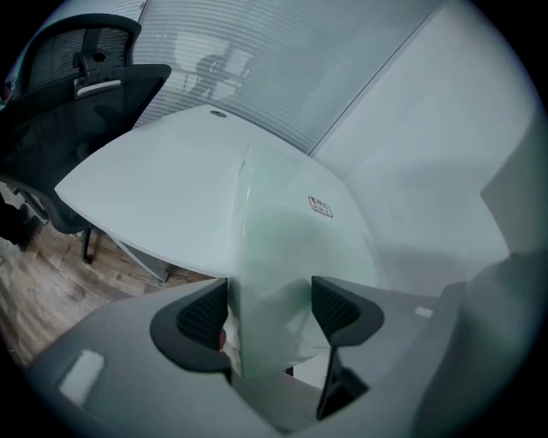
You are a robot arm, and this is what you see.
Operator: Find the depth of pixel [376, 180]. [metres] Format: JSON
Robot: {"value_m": 0.527}
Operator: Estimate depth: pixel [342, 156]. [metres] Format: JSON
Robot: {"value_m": 0.613}
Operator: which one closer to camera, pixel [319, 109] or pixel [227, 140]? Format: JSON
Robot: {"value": "pixel [227, 140]"}
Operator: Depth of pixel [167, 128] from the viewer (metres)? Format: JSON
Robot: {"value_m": 0.226}
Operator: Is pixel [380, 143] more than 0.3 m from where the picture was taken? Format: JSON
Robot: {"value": true}
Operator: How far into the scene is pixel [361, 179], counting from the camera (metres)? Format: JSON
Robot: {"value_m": 0.604}
